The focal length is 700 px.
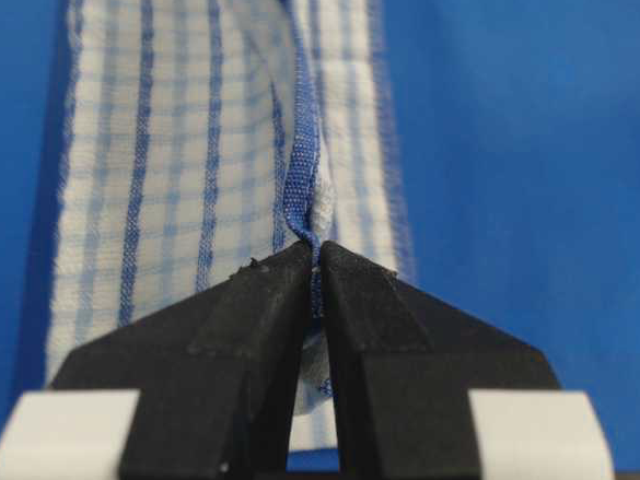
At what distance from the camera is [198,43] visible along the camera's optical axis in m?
0.29

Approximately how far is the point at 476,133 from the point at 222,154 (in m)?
0.11

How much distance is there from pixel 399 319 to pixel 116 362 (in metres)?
0.04

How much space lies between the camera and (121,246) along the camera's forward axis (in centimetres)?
25.3

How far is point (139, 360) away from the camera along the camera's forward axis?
86mm

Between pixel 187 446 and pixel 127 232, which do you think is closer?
pixel 187 446

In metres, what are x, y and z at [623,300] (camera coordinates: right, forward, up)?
(0.122, 0.282, -0.024)

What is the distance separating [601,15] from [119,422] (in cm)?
33.6

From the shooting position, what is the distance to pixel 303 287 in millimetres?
136

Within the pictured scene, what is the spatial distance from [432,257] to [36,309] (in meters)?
0.15

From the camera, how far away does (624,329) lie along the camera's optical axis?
27.8 cm

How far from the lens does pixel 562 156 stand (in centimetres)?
30.3

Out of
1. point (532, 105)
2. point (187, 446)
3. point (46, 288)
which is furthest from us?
point (532, 105)

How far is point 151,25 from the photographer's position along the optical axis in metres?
0.29

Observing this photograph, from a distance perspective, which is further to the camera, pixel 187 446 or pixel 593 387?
pixel 593 387

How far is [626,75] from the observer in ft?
1.07

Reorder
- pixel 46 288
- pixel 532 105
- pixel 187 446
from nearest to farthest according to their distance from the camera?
pixel 187 446
pixel 46 288
pixel 532 105

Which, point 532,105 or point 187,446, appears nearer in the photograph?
point 187,446

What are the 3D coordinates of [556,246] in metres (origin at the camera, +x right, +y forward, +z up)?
(0.097, 0.286, -0.003)

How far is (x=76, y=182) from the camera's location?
0.851ft

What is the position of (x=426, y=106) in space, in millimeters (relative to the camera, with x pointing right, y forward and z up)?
(46, 300, 57)

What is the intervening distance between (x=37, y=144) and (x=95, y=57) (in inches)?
1.73

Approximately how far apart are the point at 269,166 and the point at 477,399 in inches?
7.86
